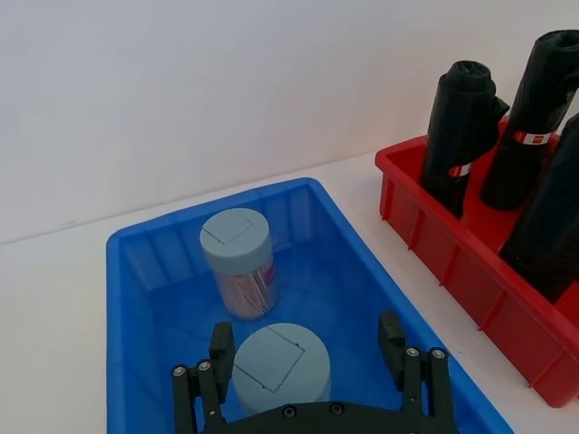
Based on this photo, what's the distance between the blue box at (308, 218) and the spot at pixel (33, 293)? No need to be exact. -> 257 mm.
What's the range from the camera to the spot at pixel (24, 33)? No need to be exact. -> 267 mm.
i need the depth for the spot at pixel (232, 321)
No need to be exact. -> 284 mm.
